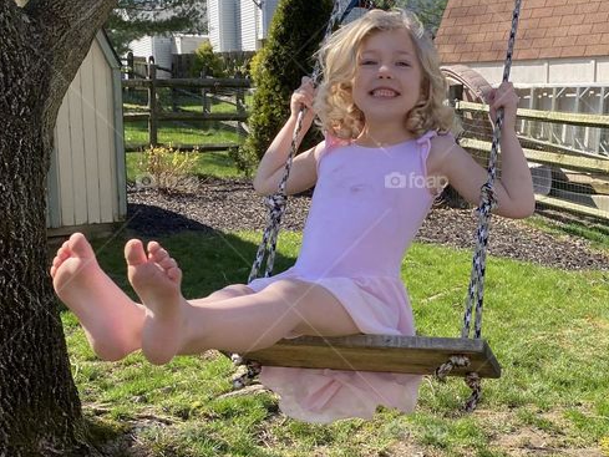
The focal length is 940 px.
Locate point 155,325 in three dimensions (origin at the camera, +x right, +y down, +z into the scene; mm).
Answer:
(-354, 233, 2281)

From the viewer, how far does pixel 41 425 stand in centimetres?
335

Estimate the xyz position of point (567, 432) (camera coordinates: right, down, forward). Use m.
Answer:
(1.26, 0.98, 4.38)

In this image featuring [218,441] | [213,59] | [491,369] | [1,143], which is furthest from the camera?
[213,59]

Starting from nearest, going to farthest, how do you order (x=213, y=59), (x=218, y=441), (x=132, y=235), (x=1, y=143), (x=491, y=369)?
1. (x=491, y=369)
2. (x=1, y=143)
3. (x=218, y=441)
4. (x=132, y=235)
5. (x=213, y=59)

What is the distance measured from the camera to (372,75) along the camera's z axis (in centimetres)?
303

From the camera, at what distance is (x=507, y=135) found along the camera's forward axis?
2967 millimetres

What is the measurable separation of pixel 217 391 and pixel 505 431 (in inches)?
59.8

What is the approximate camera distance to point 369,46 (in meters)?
3.07

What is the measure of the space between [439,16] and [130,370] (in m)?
14.6

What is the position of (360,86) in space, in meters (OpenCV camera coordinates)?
(0.18, -0.46, 3.06)

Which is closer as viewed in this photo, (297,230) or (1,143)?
(1,143)

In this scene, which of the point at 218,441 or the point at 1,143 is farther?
the point at 218,441

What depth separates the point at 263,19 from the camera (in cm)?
2659

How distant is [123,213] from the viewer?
8.96 metres

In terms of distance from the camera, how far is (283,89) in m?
11.5

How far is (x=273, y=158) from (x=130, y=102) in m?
18.1

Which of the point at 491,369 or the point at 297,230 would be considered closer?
the point at 491,369

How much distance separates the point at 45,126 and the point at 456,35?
12091 millimetres

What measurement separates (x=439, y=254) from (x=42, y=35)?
17.1ft

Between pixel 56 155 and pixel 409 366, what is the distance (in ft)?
21.0

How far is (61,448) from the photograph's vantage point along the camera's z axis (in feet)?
11.1

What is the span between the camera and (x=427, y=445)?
4.31 metres
